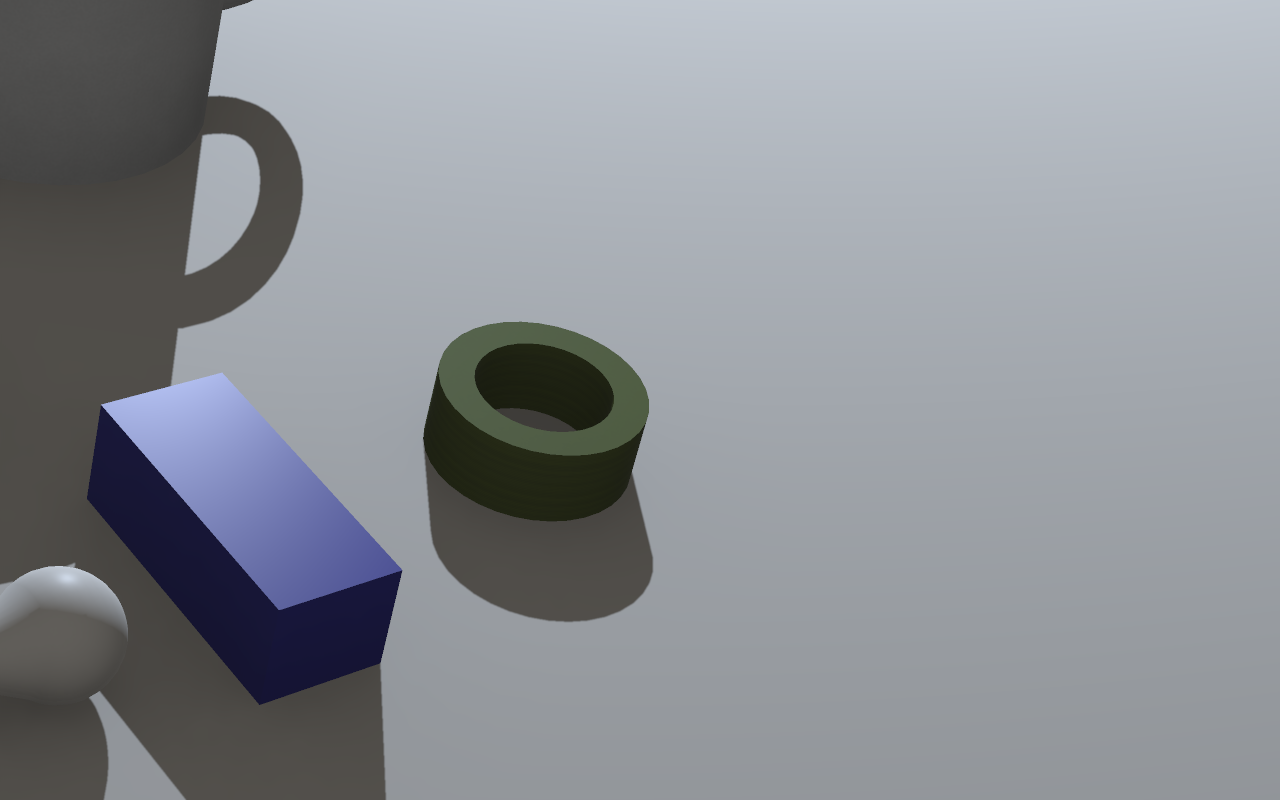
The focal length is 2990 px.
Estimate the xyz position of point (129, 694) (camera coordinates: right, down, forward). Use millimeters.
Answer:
(-101, 58, 592)

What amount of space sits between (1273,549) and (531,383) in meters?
0.184

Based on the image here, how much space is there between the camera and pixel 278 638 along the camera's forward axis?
23.16 inches

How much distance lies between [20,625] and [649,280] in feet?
0.752

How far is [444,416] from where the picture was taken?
26.08 inches

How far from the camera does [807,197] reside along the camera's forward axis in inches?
31.39

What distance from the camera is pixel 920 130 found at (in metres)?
0.839

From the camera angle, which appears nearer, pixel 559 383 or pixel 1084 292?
pixel 559 383

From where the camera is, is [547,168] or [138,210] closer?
[138,210]

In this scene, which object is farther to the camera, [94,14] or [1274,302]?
[1274,302]

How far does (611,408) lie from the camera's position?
0.675 metres

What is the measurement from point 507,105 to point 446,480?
16.4cm

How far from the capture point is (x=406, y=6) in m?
0.829

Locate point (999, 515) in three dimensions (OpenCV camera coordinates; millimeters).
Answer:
(85, 27, 704)

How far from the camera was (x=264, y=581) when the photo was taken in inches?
23.17

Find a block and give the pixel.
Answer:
[242,536]

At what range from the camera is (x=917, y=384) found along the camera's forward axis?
29.12 inches

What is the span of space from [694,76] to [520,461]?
8.36 inches
